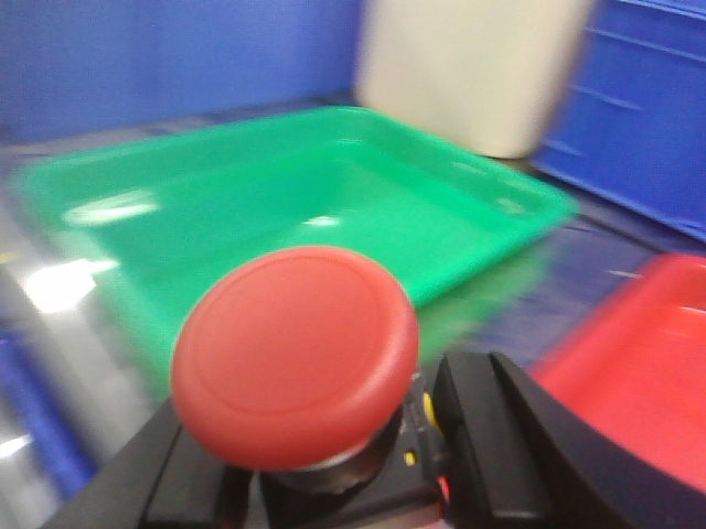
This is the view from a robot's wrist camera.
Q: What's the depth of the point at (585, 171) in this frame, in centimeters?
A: Around 50.3 cm.
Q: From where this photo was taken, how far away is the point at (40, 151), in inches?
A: Around 17.8 in.
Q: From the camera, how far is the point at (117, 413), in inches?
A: Around 9.8 in.
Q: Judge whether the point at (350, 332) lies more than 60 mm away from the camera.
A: Yes.
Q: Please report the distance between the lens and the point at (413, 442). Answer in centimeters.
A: Around 9.5 cm.
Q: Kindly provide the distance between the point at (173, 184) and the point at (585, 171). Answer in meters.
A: Around 0.362 m.
